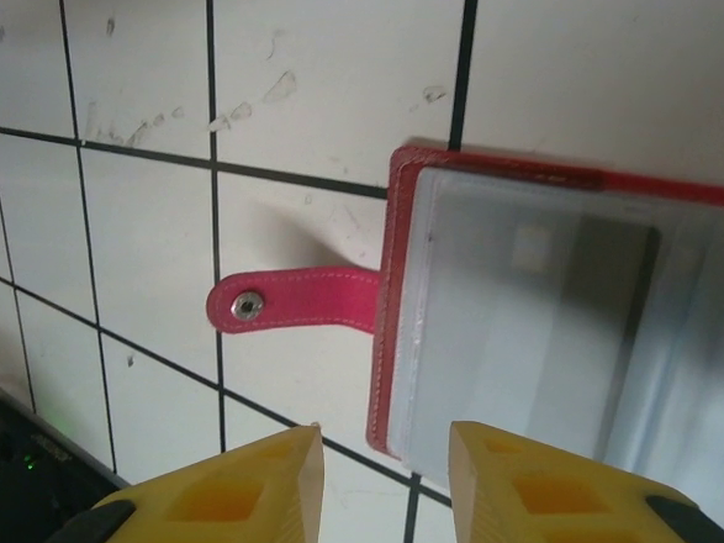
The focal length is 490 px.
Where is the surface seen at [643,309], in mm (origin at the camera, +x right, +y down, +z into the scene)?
(65, 9, 110)

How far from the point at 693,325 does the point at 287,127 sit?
131mm

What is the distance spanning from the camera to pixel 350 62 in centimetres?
14.7

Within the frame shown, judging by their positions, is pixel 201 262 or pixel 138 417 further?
pixel 138 417

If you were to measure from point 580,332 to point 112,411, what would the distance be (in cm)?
27.1

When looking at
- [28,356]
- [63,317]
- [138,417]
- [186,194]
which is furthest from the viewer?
[28,356]

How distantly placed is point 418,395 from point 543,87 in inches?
3.69

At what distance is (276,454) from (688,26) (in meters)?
0.118

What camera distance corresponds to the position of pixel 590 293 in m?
0.115

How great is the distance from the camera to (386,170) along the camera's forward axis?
0.149 meters

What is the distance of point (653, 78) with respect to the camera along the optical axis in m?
0.106

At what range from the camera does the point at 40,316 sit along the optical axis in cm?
31.5

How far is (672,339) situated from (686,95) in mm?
54

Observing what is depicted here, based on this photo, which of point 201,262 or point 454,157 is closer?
point 454,157

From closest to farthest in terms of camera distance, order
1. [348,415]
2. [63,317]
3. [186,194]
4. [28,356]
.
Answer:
[348,415], [186,194], [63,317], [28,356]

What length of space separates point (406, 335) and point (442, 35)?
86 mm

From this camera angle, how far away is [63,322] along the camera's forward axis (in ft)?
0.976

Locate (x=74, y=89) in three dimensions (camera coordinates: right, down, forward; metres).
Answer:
(-0.137, -0.087, 0.233)

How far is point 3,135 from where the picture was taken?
0.285 m

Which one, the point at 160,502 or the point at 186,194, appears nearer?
the point at 160,502

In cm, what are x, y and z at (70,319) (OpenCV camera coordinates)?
(-17.3, 2.8, 29.1)

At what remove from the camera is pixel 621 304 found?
11.2cm

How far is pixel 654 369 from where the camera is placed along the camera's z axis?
4.38 inches
